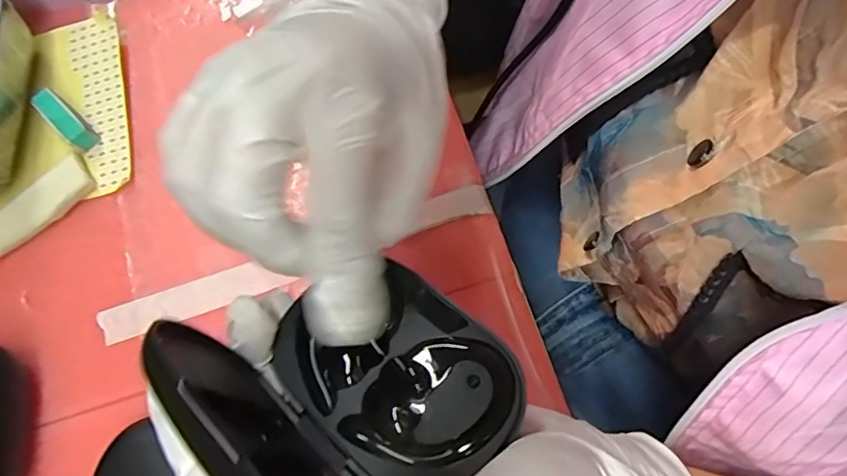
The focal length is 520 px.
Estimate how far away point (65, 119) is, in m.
0.300
